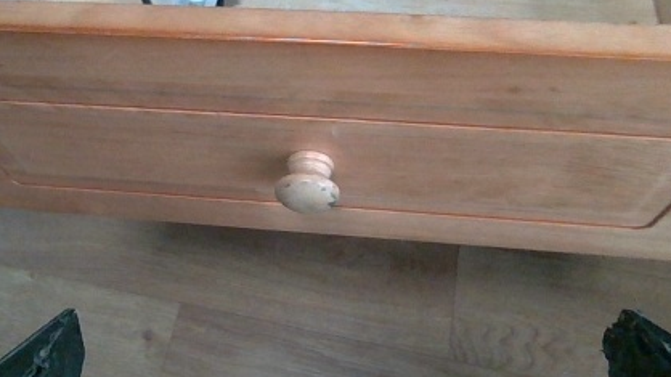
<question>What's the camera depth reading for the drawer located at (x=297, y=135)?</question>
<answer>It's about 24.0 cm away.</answer>
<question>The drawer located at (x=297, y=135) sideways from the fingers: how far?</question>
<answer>Close to 0.3 cm left.</answer>
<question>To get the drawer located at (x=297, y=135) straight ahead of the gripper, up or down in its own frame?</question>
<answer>Move the gripper down.</answer>
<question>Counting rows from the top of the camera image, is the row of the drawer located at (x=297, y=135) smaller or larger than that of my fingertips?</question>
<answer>The row number is smaller for the drawer located at (x=297, y=135).</answer>
